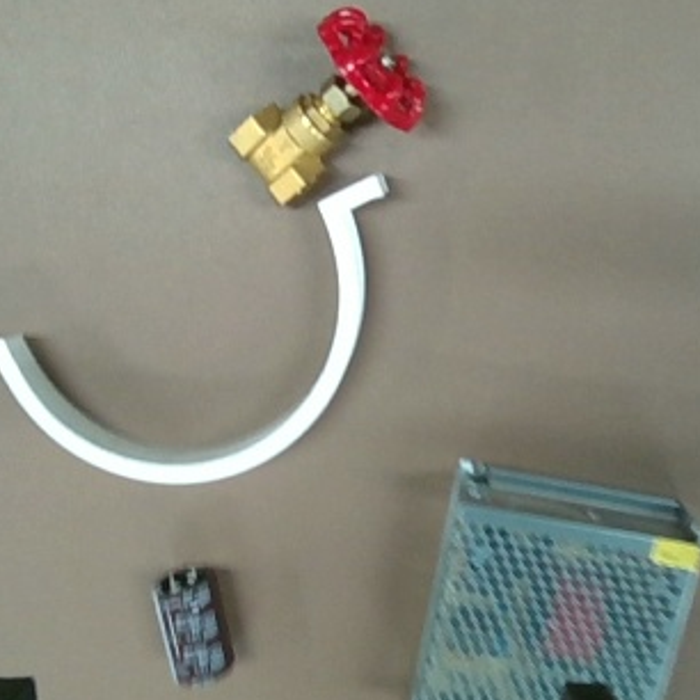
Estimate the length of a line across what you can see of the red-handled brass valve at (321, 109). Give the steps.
Actual span ≈ 6.7 cm
Edge pixels: (254, 165), (390, 54)
Span in the image = √((390 - 254)² + (165 - 54)²) = 176 px
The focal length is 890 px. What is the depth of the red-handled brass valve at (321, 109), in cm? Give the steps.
Distance = focal length · actual span / span in the image = 890 · 6.7 / 176 = 33.9 cm
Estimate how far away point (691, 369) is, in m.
0.38
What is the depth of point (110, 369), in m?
0.40
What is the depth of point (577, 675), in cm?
37.5
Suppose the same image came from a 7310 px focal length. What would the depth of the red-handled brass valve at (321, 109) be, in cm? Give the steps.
Distance = focal length · actual span / span in the image = 7310 · 6.7 / 176 = 278.3 cm
